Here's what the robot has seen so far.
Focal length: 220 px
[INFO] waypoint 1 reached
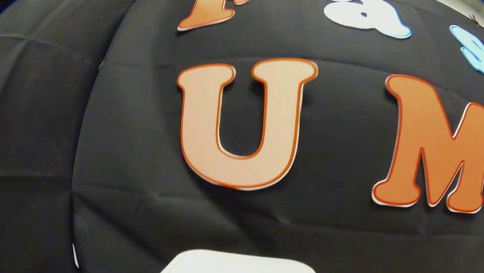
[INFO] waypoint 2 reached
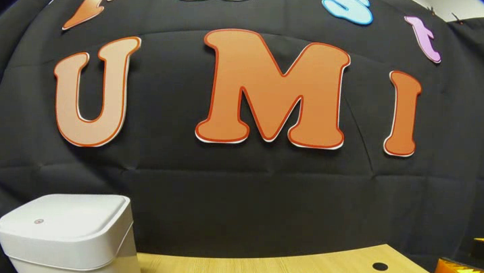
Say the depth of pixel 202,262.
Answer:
495 mm
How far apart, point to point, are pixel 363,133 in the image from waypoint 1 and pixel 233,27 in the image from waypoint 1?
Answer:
459 mm
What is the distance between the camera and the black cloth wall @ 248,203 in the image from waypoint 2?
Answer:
514 mm
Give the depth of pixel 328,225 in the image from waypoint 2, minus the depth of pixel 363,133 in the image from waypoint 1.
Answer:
118 mm
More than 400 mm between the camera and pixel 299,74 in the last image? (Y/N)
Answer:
Y
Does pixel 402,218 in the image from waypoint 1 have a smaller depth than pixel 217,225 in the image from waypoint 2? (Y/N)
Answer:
Y
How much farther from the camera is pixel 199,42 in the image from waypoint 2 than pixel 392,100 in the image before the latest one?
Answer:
69 mm
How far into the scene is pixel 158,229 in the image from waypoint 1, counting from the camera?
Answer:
514 mm
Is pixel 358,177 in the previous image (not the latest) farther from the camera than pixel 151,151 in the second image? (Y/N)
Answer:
N
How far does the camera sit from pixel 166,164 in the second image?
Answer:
492 mm
